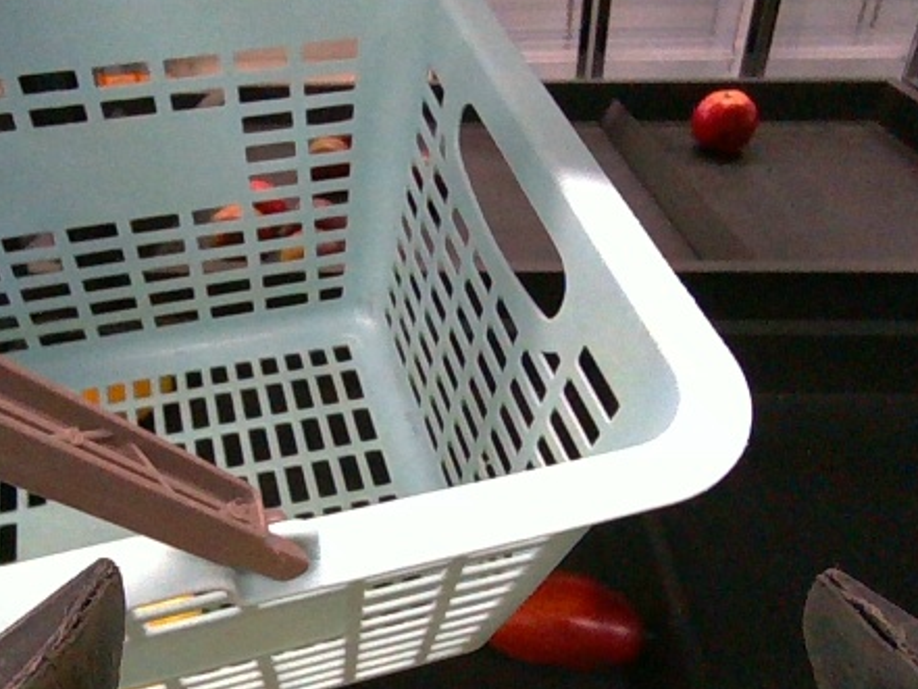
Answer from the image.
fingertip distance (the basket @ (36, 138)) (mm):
342
